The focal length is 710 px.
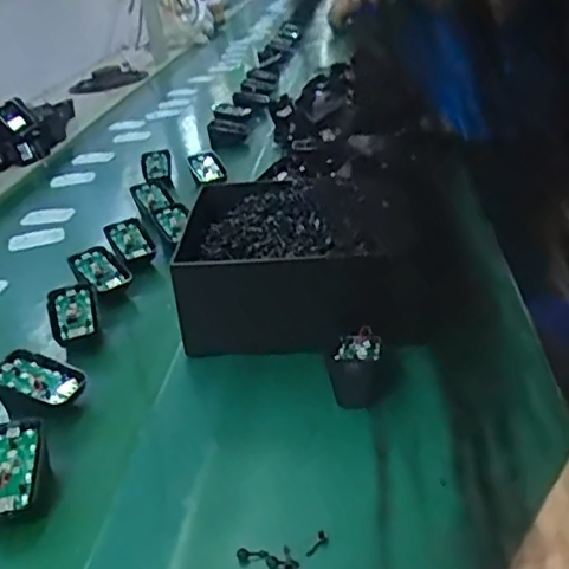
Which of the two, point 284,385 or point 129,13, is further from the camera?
point 129,13

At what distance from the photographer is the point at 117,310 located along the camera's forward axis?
66.8 centimetres

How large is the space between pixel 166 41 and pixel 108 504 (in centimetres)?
202.3

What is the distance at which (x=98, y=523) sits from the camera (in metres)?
0.438

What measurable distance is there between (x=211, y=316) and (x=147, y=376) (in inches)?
3.13

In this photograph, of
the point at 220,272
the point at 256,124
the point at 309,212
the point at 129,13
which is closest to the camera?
the point at 220,272

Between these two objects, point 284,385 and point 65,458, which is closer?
point 65,458

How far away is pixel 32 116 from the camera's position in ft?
4.278

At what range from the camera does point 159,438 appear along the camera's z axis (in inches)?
20.35

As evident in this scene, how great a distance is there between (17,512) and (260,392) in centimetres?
19.4

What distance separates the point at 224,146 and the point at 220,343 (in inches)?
25.10

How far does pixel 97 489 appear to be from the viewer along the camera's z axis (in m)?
0.468

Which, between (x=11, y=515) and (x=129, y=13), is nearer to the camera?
(x=11, y=515)

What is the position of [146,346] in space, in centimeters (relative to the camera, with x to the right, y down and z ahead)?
(-12.3, 5.5, 62.8)

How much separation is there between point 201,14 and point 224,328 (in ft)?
7.314

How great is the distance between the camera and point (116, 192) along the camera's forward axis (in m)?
1.204

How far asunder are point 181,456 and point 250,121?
83.4 centimetres

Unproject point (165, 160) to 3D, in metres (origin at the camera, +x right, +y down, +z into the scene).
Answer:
(-0.177, -0.184, 1.050)

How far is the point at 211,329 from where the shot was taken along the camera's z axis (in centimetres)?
57.0

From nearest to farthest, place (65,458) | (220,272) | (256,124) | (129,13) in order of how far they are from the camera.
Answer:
(65,458) < (220,272) < (256,124) < (129,13)

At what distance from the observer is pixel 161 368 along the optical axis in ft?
1.958

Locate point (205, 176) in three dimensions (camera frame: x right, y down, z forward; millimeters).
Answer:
(-108, -147, 971)

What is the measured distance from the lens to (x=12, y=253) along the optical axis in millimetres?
866
